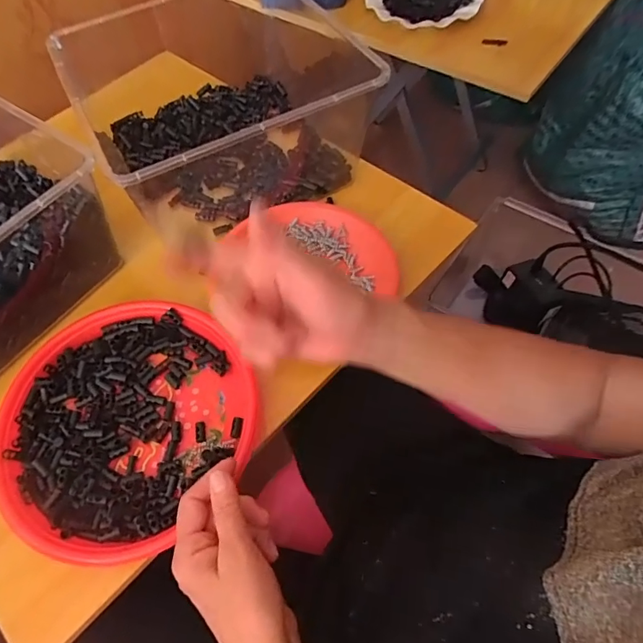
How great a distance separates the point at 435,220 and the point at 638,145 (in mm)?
583

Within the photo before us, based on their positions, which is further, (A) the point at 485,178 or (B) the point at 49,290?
(A) the point at 485,178

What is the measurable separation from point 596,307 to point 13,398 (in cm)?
69.8

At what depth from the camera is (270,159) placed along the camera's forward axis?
1.921ft

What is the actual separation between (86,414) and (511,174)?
3.724 feet

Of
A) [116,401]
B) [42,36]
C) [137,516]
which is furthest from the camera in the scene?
[42,36]

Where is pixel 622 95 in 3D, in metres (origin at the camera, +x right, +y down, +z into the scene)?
(0.521, -0.395, 0.842)

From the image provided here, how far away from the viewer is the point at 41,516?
0.367 m

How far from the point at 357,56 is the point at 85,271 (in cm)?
50.4

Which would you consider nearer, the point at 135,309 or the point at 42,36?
the point at 135,309

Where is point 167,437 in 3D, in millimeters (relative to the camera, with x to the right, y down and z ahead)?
(-146, 108, 410)

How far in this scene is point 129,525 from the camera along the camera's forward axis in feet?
1.200

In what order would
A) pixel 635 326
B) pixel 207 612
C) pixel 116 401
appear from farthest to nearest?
pixel 635 326
pixel 116 401
pixel 207 612

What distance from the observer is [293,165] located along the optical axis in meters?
0.585

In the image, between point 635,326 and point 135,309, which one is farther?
point 635,326

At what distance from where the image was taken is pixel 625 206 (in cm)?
98.6

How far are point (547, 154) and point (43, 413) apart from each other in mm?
975

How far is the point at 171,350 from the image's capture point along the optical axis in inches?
17.84

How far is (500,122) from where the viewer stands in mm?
1156

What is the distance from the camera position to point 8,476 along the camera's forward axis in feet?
1.238

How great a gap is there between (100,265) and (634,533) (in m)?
0.506

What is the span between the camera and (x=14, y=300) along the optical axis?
41.7 cm

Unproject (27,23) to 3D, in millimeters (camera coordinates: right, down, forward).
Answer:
(-505, -510, 734)
